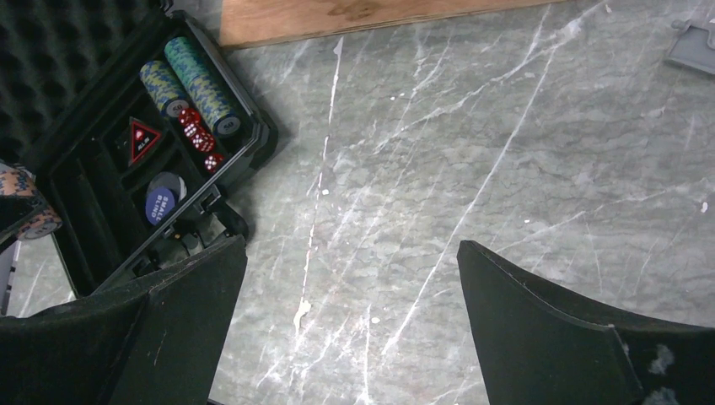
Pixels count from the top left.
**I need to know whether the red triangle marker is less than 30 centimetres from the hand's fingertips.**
no

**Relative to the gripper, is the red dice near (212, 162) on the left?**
yes

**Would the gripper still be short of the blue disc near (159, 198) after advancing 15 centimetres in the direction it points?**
yes

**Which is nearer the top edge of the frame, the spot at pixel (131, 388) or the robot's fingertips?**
the robot's fingertips

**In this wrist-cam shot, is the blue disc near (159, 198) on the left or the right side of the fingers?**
left

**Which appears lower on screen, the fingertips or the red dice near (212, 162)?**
the fingertips

